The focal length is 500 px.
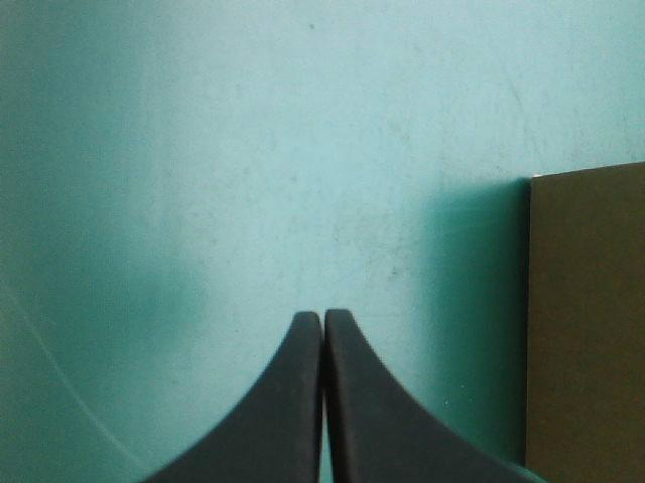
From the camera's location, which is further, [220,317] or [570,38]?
[570,38]

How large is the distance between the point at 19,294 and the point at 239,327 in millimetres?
96

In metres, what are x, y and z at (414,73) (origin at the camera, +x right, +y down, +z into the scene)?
(0.057, -0.085, 0.297)

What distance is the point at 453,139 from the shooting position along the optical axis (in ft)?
1.00

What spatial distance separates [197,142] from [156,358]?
0.10 m

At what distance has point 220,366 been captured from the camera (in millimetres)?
243

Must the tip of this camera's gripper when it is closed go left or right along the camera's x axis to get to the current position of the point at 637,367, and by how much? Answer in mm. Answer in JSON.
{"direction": "right", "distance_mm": 154}

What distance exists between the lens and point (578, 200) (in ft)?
0.94

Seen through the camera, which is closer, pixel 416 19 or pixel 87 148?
pixel 87 148

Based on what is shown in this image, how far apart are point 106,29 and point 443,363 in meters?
0.25

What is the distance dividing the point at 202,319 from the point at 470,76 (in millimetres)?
216

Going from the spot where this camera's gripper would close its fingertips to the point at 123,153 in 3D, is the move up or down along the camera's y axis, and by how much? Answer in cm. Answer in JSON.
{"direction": "up", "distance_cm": 6.1}

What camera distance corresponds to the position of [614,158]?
1.183 feet

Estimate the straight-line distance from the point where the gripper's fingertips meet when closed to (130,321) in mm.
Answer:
139

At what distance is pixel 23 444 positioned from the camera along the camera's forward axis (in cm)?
20.9

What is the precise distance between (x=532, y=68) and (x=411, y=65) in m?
0.10

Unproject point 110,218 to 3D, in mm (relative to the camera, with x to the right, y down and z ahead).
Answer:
(-94, 1, 226)

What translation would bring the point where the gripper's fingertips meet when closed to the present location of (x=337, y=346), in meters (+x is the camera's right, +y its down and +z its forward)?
(0.002, -0.006, -0.024)

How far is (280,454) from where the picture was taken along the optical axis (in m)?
0.06

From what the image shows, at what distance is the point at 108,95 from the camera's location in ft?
0.75

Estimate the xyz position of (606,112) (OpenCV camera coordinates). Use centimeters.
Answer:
(20.5, -7.5, 36.0)

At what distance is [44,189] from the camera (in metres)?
0.22

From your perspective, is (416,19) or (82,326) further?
(416,19)

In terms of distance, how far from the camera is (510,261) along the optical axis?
12.46 inches

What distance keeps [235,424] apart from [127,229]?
176mm
